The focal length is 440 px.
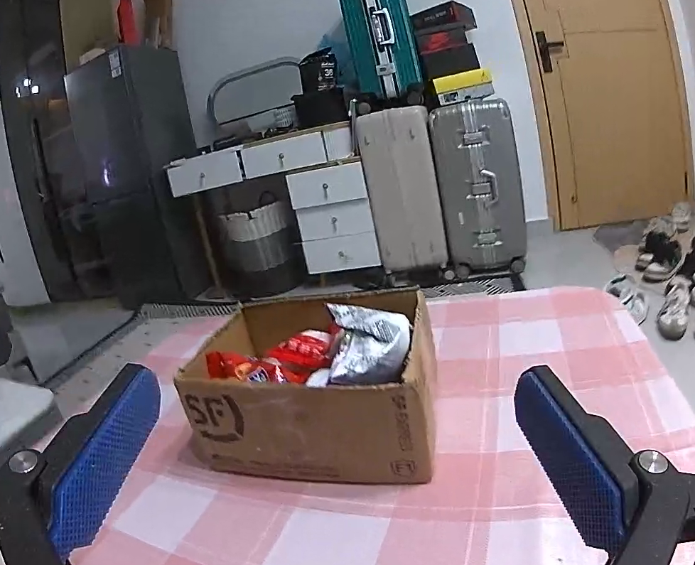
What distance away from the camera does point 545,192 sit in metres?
2.19

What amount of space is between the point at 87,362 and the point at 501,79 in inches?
100.01

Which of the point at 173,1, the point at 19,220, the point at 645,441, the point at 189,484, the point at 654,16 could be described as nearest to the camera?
the point at 645,441

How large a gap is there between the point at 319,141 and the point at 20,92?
7.303 feet

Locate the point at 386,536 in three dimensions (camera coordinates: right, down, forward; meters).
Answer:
(0.029, 0.183, 0.273)

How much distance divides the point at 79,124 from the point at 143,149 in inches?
21.96

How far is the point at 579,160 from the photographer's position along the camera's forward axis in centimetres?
208.7

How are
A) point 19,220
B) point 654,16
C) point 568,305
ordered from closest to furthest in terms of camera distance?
point 568,305 → point 654,16 → point 19,220

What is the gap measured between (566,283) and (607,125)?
3.580 feet

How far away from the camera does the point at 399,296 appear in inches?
16.98

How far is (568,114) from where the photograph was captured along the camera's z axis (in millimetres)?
2011

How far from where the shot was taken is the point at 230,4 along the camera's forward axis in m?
2.10

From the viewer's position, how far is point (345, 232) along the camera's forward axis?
199.0 cm

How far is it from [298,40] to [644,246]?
2056 millimetres

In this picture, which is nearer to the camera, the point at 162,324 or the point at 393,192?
the point at 393,192

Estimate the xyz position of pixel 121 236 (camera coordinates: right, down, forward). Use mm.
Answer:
(-1316, -251, 2287)

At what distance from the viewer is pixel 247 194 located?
2.21m

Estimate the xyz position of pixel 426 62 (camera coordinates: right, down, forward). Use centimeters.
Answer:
(35.8, -97.0, 174.5)

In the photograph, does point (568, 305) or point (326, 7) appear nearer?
point (568, 305)

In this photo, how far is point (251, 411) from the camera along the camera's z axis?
33.1cm

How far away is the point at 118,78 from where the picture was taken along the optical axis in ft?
6.25

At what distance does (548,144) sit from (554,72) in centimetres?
40.4

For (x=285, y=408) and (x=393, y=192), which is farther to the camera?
(x=393, y=192)
